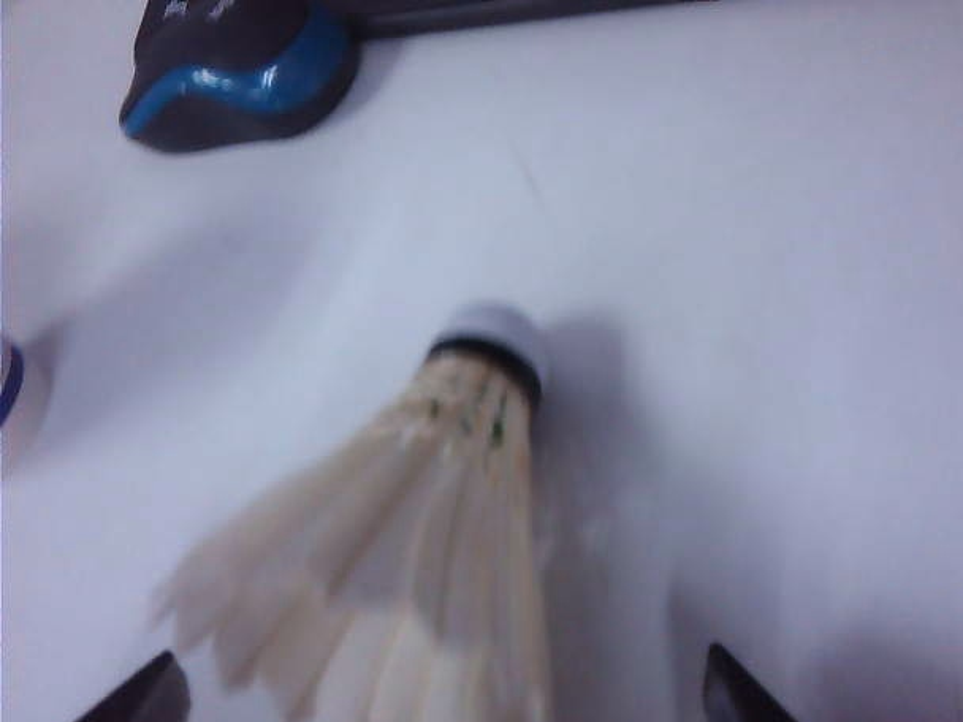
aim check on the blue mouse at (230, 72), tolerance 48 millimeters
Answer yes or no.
no
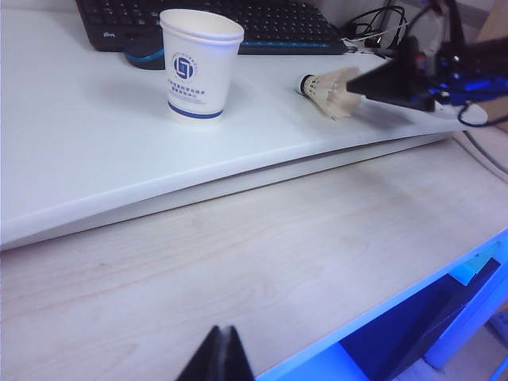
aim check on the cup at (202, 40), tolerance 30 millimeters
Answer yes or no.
no
